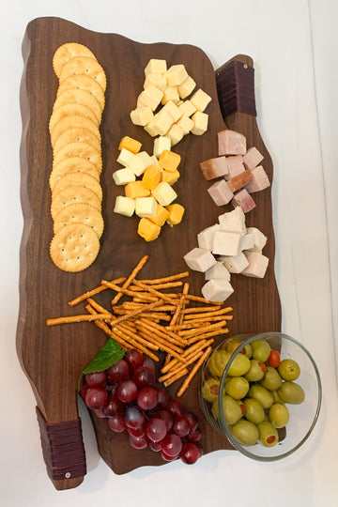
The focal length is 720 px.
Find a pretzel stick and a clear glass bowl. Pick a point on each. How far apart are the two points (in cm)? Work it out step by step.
Pretzel stick: pixel (94, 291), depth ≈ 66.9 cm
Clear glass bowl: pixel (296, 411), depth ≈ 70.6 cm
Offset across the image ≈ 22.9 cm
Depth offset = 70.6 − 66.9 = 3.7 cm
Straight-line distance = √(offset across the image² + depth offset²) = √(22.9² + 3.7²) = 23.2 cm
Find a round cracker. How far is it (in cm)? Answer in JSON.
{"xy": [72, 168], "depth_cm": 66.6}
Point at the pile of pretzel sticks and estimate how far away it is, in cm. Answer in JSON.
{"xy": [157, 321], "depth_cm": 69.7}
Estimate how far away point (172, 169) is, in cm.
70.9
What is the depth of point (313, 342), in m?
0.840
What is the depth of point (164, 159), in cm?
70.5
